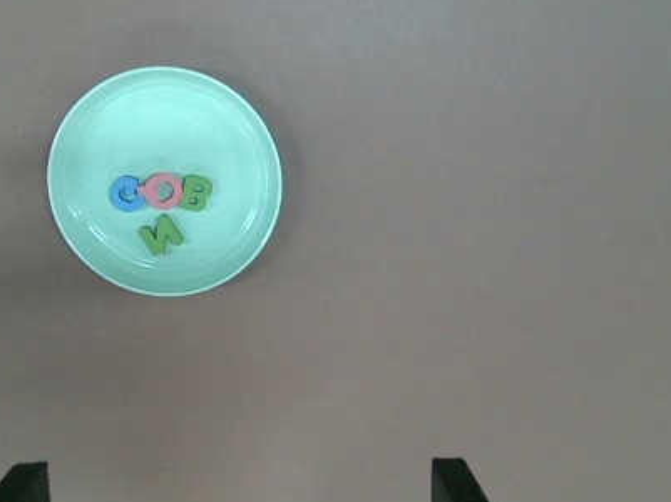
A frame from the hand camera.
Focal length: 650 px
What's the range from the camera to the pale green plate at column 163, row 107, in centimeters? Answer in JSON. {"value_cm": 54.0}
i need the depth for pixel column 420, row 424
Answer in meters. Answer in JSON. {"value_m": 0.661}
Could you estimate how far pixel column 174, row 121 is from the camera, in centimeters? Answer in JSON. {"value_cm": 54.5}
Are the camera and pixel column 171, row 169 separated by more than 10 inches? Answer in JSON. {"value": true}
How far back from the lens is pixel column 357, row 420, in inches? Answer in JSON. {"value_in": 25.6}
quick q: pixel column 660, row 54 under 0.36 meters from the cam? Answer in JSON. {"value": false}
